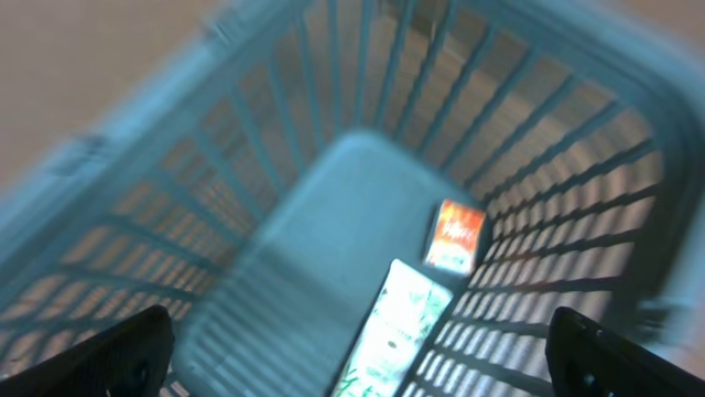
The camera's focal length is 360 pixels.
The width across the orange packet works out to 5 centimetres.
At its longest, the orange packet measures roughly 8 centimetres.
